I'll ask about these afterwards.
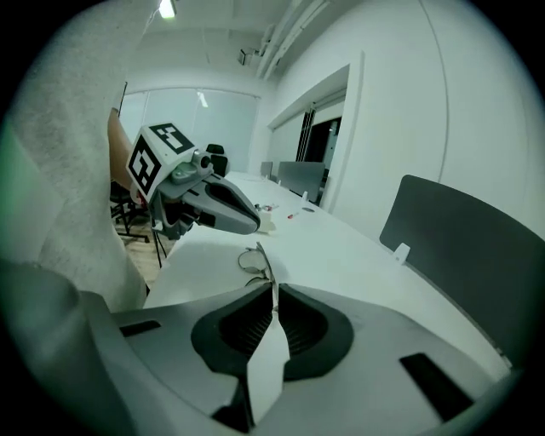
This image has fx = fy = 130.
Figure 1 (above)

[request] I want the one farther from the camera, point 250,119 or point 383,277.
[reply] point 250,119
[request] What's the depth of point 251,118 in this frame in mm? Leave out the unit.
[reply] 2189
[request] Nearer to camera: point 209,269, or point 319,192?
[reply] point 209,269
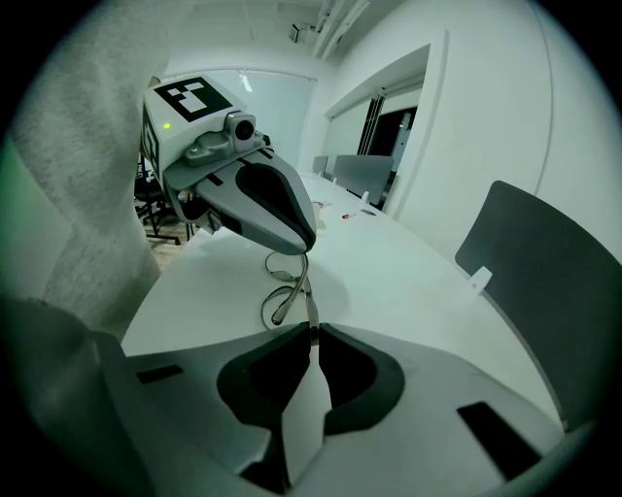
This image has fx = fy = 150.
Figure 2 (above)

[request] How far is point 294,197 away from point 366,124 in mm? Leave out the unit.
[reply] 1647
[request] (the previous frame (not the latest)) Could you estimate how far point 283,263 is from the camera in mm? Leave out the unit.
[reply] 245
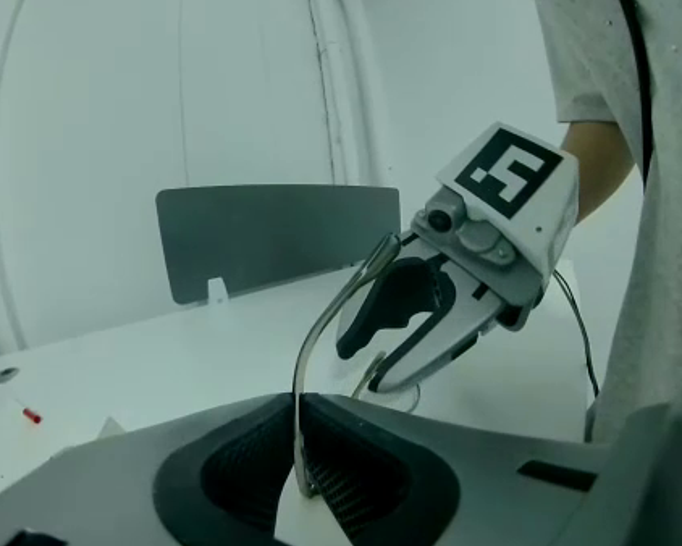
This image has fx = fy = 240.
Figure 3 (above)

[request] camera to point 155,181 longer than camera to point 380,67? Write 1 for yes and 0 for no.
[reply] 0
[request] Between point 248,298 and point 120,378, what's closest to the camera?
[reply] point 120,378
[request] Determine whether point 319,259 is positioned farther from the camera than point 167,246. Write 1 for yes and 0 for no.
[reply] 1
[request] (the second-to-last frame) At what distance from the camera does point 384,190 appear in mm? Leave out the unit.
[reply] 630
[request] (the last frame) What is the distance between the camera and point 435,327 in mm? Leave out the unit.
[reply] 156
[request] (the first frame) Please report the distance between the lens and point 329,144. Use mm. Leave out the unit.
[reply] 1077
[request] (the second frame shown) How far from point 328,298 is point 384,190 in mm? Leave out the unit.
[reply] 658
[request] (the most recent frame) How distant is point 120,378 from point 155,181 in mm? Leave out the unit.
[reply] 463
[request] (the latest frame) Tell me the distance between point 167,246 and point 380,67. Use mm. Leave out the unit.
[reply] 1105
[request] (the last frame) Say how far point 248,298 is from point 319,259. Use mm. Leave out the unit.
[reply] 237
